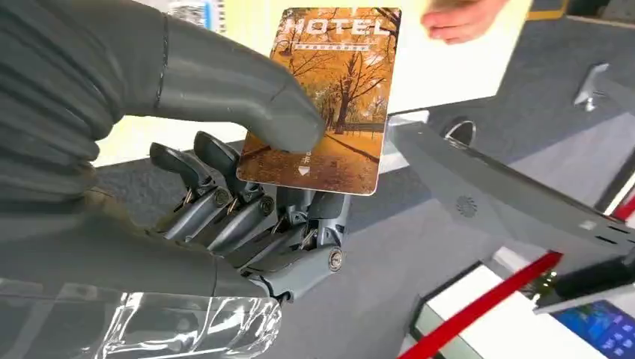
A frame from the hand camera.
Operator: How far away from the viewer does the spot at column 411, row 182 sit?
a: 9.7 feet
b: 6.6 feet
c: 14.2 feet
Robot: b: 6.6 feet
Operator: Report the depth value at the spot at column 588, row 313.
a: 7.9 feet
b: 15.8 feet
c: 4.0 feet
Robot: b: 15.8 feet
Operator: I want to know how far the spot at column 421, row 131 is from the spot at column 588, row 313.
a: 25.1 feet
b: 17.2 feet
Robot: b: 17.2 feet
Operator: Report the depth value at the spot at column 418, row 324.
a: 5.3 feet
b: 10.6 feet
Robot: b: 10.6 feet
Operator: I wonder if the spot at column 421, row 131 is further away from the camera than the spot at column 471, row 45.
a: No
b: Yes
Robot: b: Yes
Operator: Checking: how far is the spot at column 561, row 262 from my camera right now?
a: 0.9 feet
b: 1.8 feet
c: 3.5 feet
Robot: c: 3.5 feet
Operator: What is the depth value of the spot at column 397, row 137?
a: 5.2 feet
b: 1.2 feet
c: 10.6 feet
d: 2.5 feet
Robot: a: 5.2 feet
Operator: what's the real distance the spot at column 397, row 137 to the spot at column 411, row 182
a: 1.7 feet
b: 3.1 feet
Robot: a: 1.7 feet
